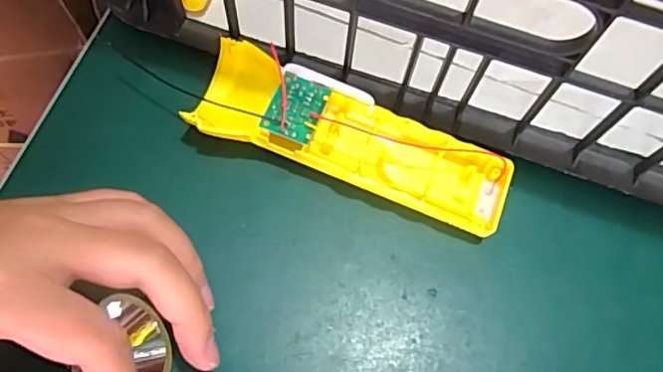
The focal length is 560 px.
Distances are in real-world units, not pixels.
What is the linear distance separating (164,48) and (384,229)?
15.8cm

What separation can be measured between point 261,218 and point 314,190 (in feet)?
0.101

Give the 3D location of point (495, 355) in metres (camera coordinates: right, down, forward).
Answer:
(0.078, 0.081, 0.269)

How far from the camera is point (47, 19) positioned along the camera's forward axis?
0.502 metres

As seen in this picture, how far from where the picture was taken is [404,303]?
0.901 feet

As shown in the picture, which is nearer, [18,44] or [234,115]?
[234,115]

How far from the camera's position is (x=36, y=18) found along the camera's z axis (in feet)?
1.636

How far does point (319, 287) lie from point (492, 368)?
0.090 metres

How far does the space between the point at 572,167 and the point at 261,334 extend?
0.597ft

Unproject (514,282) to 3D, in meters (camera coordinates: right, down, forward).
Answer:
(0.092, 0.049, 0.282)

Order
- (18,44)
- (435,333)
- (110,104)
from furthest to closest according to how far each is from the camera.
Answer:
(18,44)
(110,104)
(435,333)

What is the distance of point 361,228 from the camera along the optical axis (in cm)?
28.7

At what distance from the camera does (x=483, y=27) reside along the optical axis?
239mm

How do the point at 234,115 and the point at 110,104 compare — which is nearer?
the point at 234,115

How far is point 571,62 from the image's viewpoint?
0.236 metres

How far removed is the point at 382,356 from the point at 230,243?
0.093 metres

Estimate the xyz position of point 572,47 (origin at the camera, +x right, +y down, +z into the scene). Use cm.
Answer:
(9.9, -5.7, 23.2)

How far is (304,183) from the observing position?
0.294 metres

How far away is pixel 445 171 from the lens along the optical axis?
292 millimetres

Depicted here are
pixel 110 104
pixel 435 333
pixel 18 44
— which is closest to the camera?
pixel 435 333

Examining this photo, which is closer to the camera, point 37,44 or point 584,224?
point 584,224

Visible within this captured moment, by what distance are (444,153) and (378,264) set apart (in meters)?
0.067

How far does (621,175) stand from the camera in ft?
0.969
